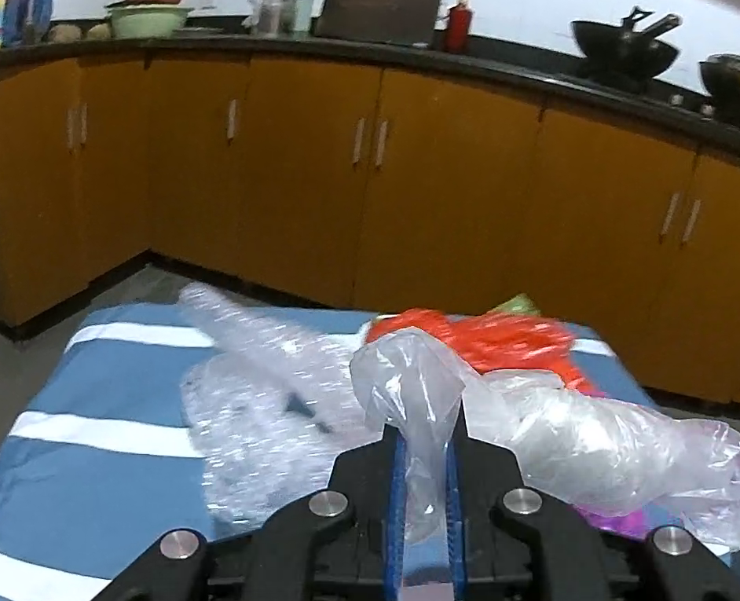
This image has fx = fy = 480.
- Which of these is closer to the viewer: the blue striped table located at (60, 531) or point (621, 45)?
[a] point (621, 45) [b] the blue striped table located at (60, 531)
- [b]
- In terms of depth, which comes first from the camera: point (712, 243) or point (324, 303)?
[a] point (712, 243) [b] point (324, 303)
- [a]
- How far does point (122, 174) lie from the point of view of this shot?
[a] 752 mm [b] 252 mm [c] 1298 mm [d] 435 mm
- [c]
